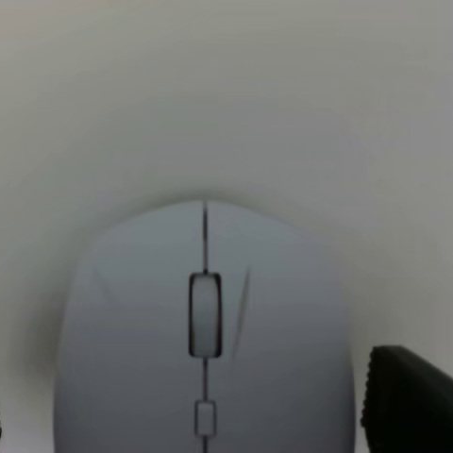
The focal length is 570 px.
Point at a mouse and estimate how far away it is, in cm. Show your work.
Pixel: (205, 340)
Opposite edges: (62, 326), (348, 326)
Size in pixels = 348 - 62 = 286 px
Real size ≈ 5.8 cm
Distance from the camera = focal length × real size / size in pixels = 570 × 5.8 / 286 = 11.6 cm
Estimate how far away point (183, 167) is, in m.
0.14
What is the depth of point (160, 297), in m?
0.12
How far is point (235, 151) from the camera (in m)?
0.14
